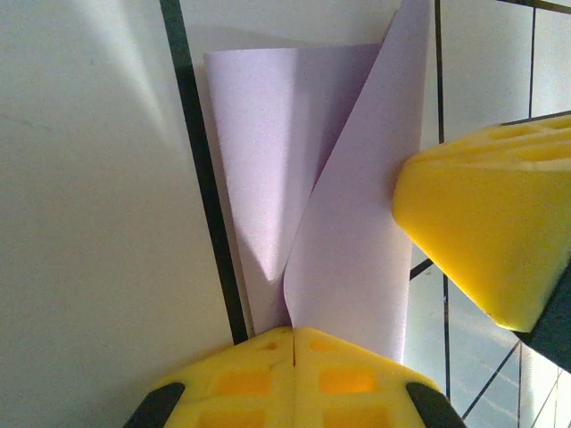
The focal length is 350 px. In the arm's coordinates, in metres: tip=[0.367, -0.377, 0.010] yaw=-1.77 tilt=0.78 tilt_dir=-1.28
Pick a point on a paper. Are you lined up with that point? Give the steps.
Paper: pixel (288, 104)
Going straight down, the gripper lands at: (285, 342)
Offset right in the picture ≈ 0.000 m
Offset up in the picture ≈ 0.061 m
Picture right, in the arm's axes = (cos(yaw), sin(yaw)) = (cos(-1.77), sin(-1.77)) = (-0.198, -0.980)
Picture up, in the arm's axes = (-sin(yaw), cos(yaw)) = (0.980, -0.198)
Move = offset right × picture right + offset up × picture up = 0.000 × (-0.198, -0.980) + 0.061 × (0.980, -0.198) = (0.060, -0.012) m
Goal = tip + move = (0.367, -0.377) + (0.060, -0.012) = (0.427, -0.389) m
Length of the move = √(0.060² + (-0.012)²) = 0.061 m
Lined up (within 0.02 m)? 0.061 ≥ 0.02, so no
